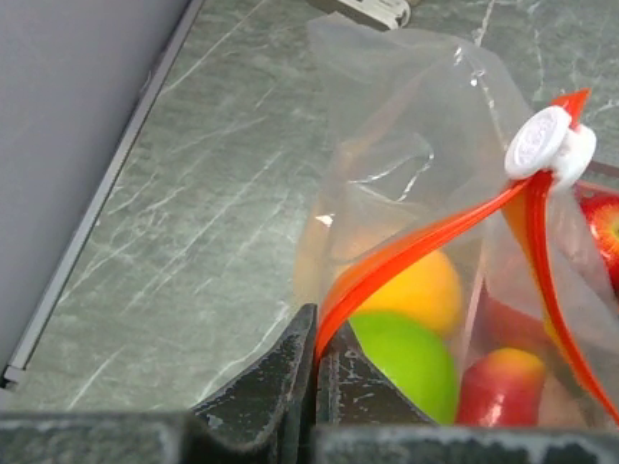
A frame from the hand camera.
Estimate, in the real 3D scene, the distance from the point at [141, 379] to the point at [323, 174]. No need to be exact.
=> 0.23 meters
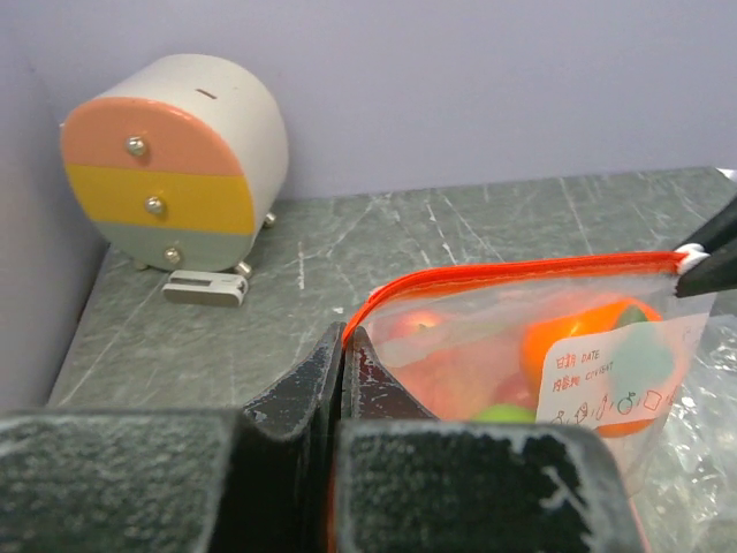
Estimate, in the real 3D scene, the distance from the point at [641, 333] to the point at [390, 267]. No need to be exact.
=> 0.45 meters
